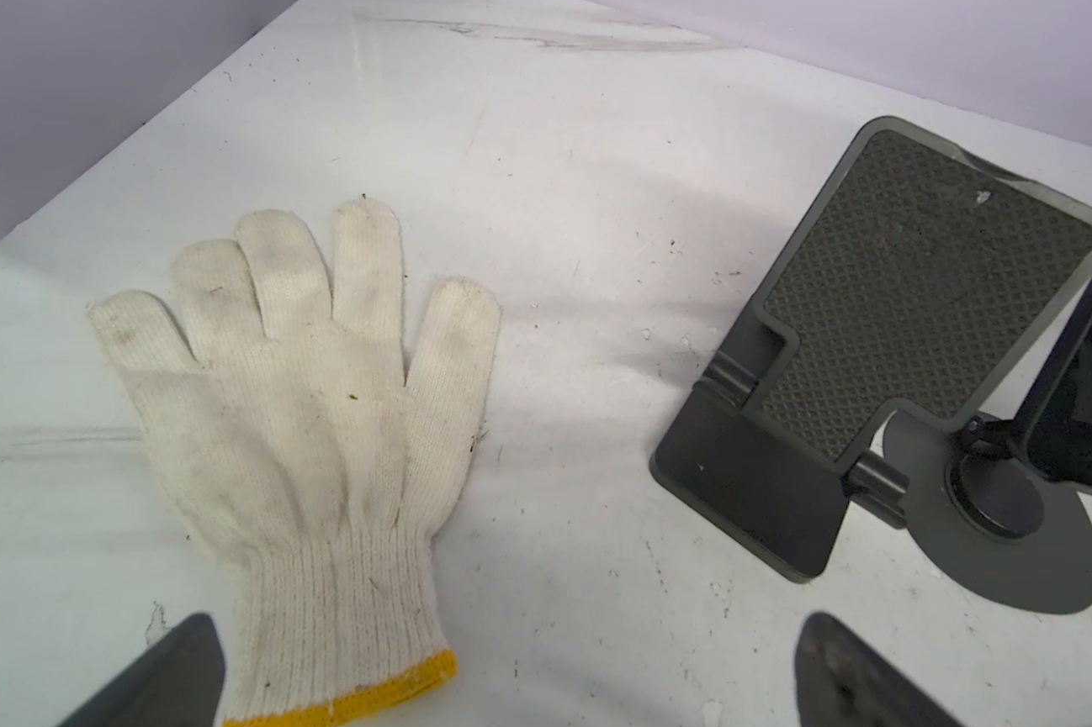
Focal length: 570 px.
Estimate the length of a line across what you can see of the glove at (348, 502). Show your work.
Actual span: about 21.0 cm
Opposite edges: (264, 212), (406, 699)
Apparent span = sqrt((406 - 264)^2 + (699 - 212)^2) = 507 px
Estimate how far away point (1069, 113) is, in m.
0.415
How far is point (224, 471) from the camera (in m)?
0.198
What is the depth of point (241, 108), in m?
0.331
